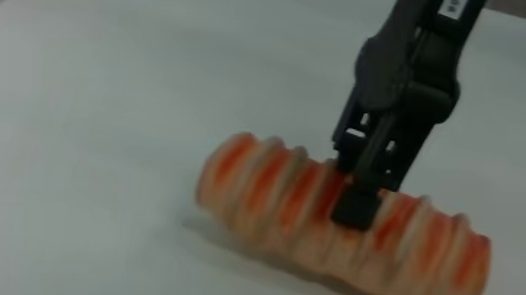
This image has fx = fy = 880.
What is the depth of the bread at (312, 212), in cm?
38.8
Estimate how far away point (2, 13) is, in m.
0.62
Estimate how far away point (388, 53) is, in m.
0.36
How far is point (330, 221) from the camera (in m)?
0.39
